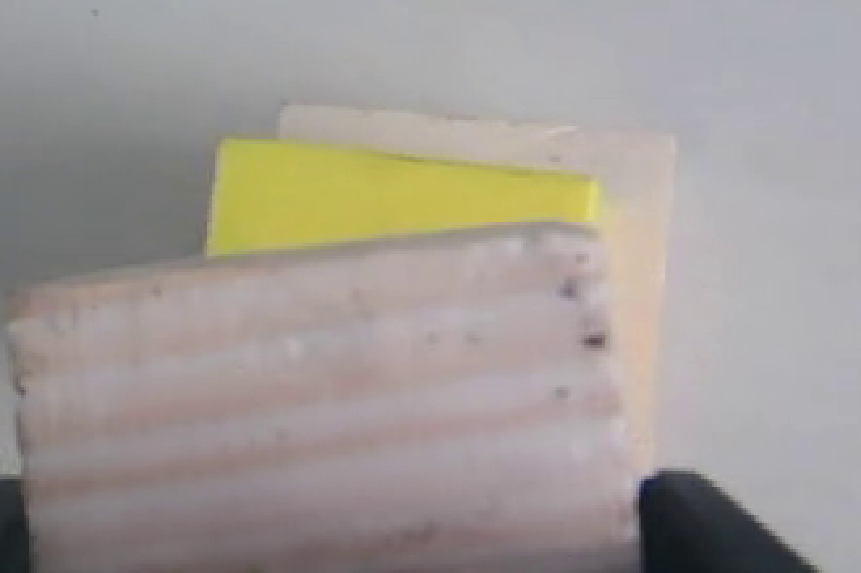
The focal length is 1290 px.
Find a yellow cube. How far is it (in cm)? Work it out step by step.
Position in the image: (278, 192)
Endpoints: (214, 198), (542, 171)
Span in the image = sqrt((542 - 214)**2 + (198 - 171)**2) = 329 px
Real span ~ 5.3 cm
Distance = focal length * real span / span in the image = 1290 * 5.3 / 329 = 20.8 cm
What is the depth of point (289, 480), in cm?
10.0
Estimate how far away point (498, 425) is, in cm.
9.9
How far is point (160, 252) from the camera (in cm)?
36.4
